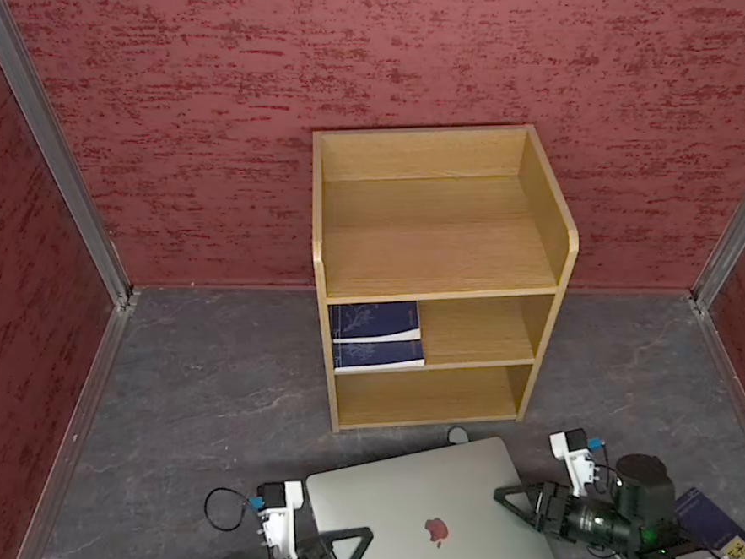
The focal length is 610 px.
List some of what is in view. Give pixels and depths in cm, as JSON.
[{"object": "wooden shelf unit", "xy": [443, 255], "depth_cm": 82.8}, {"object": "blue book in shelf", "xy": [364, 336], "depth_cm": 90.3}]
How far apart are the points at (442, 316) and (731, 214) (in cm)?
61.6
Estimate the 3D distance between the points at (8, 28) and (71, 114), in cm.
14.4
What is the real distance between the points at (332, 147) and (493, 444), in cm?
49.0
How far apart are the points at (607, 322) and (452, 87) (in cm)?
54.3
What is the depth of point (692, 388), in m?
1.095
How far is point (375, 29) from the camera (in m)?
0.867
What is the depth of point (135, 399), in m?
1.061
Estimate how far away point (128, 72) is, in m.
0.926
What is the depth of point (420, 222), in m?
0.885
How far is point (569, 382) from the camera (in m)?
1.100
